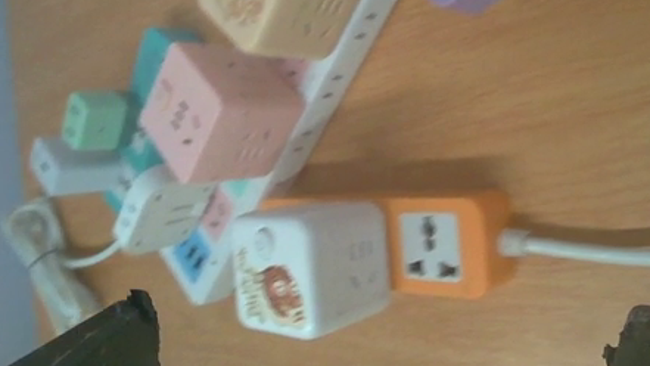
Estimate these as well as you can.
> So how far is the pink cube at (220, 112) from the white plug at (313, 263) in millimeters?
93 mm.
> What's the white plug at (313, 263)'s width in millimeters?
75 mm.
